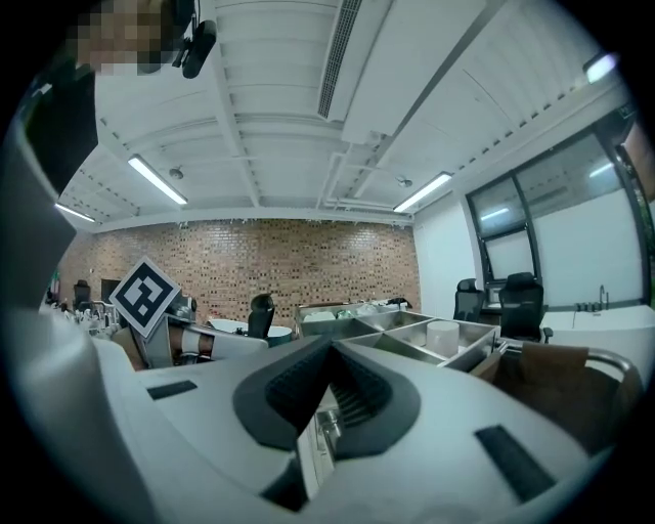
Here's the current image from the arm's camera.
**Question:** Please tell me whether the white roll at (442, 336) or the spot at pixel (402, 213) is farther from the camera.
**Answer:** the spot at pixel (402, 213)

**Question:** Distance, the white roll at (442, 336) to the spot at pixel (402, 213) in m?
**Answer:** approximately 3.32m

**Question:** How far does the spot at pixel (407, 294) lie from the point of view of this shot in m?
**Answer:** approximately 2.92m

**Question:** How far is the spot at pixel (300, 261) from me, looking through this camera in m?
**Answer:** approximately 2.72m

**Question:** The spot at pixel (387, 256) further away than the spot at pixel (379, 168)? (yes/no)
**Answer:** yes

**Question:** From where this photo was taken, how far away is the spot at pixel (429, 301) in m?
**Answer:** approximately 2.72m

